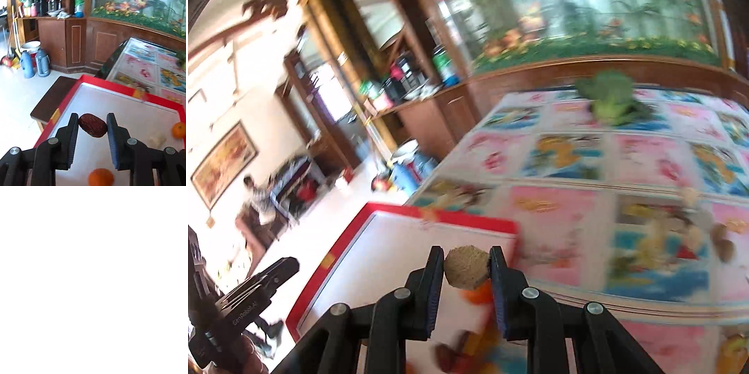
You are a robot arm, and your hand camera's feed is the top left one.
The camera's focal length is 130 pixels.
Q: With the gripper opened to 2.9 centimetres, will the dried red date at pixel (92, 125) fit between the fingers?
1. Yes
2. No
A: 1
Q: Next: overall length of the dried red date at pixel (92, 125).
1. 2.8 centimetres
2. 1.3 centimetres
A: 1
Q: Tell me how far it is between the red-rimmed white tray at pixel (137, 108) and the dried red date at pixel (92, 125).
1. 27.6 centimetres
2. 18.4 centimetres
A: 2
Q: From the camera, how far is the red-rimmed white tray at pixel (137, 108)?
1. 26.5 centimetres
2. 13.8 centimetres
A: 1
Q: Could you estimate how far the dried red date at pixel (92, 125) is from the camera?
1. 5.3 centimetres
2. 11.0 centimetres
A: 2
